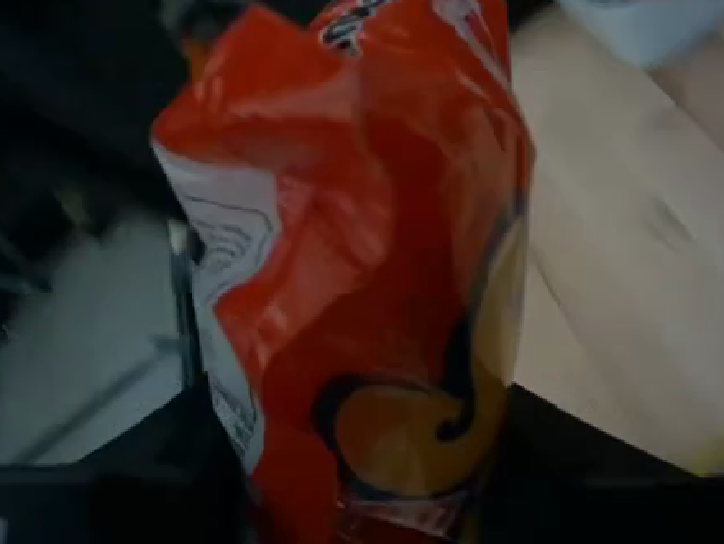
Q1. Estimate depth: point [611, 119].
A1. about 43.3cm

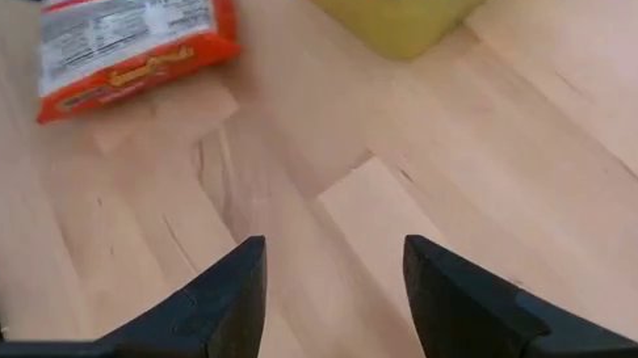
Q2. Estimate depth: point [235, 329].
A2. about 7.0cm

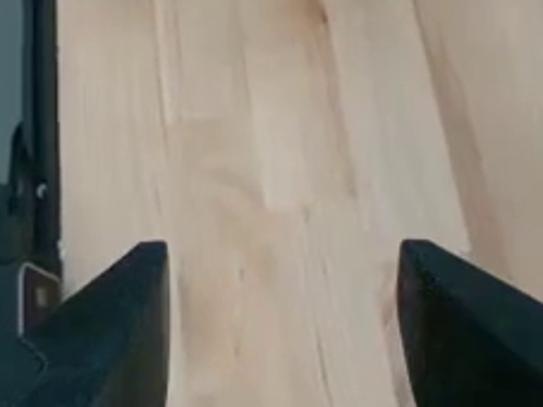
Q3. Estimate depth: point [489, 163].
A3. about 38.2cm

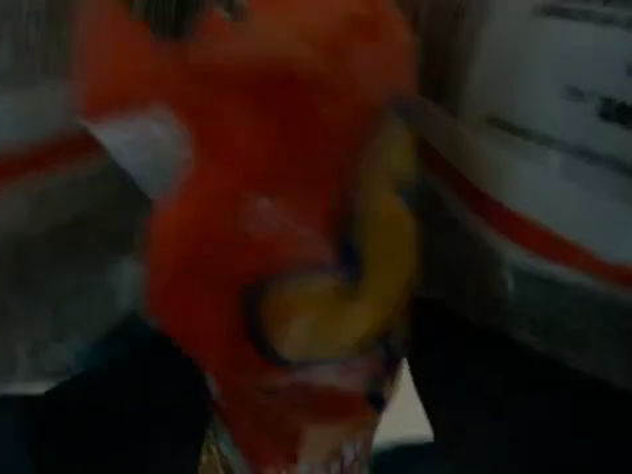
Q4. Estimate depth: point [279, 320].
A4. about 8.4cm

